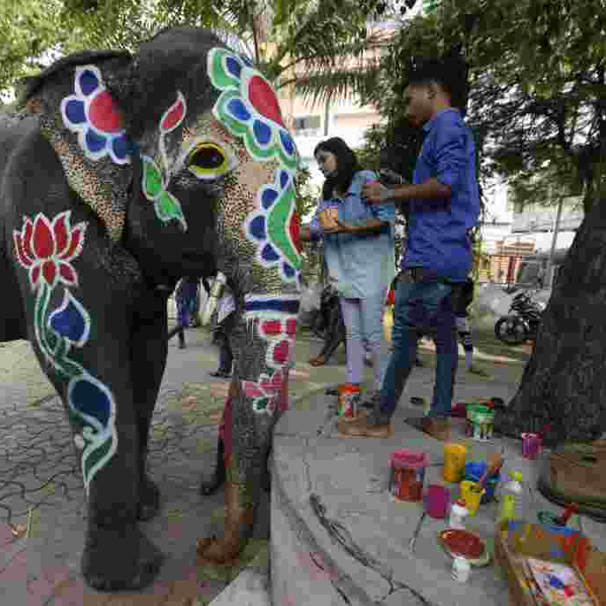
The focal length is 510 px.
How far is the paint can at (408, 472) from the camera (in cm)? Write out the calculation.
Opposite edges: (408, 449), (408, 501)
Actual size ≈ 18.6 cm
Size in the image = 501 - 449 = 52 px
Distance from the camera = focal length × actual size / size in the image = 510 × 18.6 / 52 = 182.4 cm
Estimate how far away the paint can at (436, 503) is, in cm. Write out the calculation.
Opposite edges: (438, 482), (438, 519)
Actual size ≈ 12.2 cm
Size in the image = 519 - 482 = 37 px
Distance from the camera = focal length × actual size / size in the image = 510 × 12.2 / 37 = 168.2 cm
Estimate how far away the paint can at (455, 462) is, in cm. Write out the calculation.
Opposite edges: (455, 442), (451, 482)
Actual size ≈ 15.9 cm
Size in the image = √((455 - 451)² + (482 - 442)²) = 40 px
Distance from the camera = focal length × actual size / size in the image = 510 × 15.9 / 40 = 202.7 cm
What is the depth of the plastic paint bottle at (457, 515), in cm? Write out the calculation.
Opposite edges: (459, 501), (453, 529)
Actual size ≈ 9.1 cm
Size in the image = √((459 - 453)² + (529 - 501)²) = 29 px
Distance from the camera = focal length × actual size / size in the image = 510 × 9.1 / 29 = 160.0 cm
